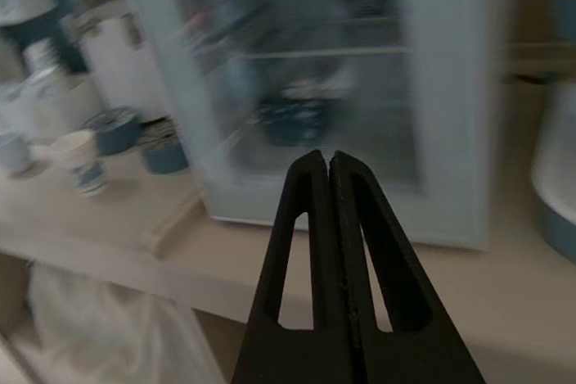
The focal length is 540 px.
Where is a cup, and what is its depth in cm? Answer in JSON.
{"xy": [73, 149], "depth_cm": 90.1}
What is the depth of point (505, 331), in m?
0.538
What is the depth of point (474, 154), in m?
0.541
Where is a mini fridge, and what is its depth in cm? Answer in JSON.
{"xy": [320, 10], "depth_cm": 81.9}
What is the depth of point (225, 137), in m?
0.744
